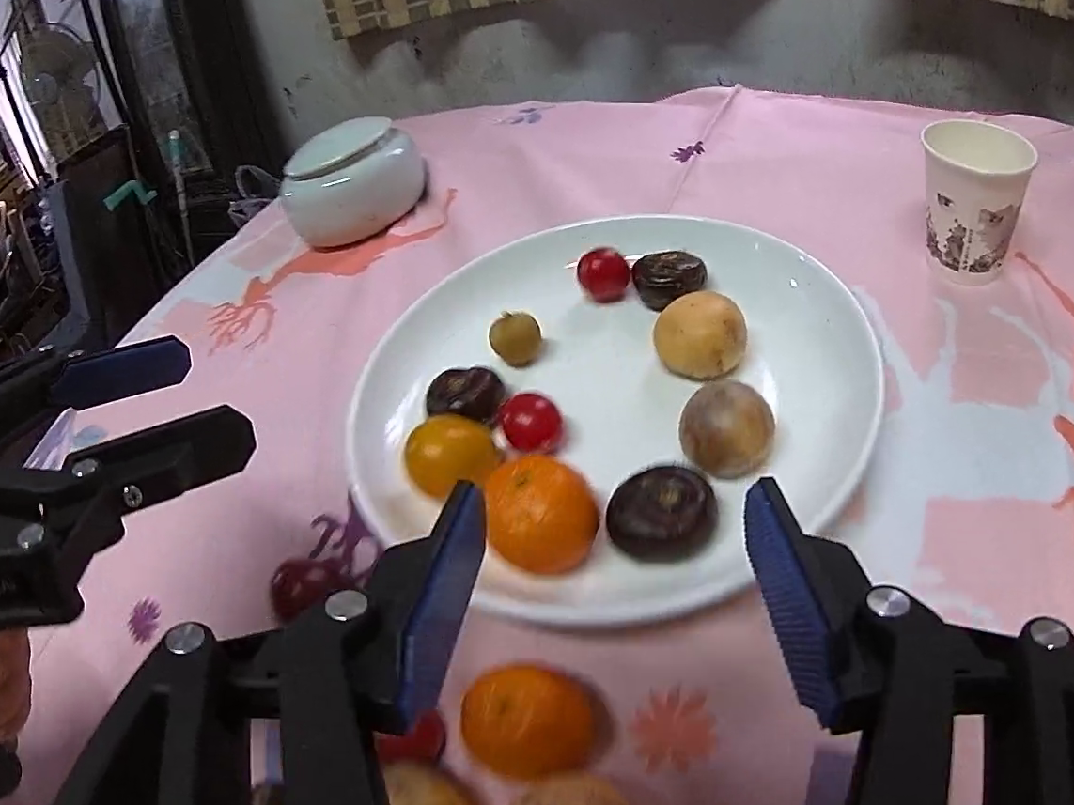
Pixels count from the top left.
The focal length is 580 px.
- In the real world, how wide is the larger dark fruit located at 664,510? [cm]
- 4.1 cm
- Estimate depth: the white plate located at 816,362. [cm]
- 27.0 cm
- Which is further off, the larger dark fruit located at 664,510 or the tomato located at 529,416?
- the tomato
